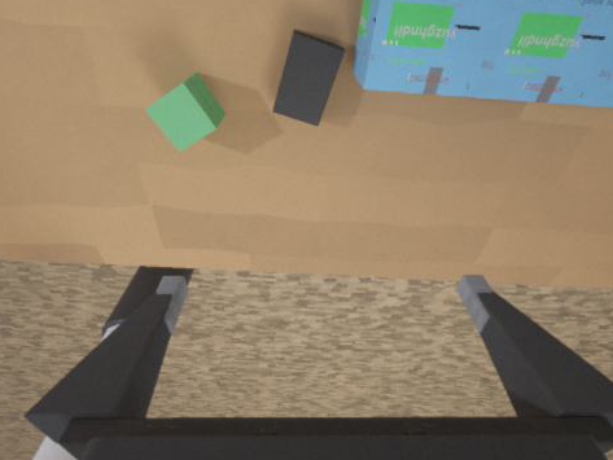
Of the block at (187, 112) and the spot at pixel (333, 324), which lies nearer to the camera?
block at (187, 112)
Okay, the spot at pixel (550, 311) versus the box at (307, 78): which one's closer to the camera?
box at (307, 78)
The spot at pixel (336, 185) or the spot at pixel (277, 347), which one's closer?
spot at pixel (336, 185)
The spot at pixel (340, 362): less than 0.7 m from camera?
no
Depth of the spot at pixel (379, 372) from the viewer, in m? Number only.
1.77
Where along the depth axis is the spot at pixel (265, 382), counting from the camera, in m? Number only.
1.83
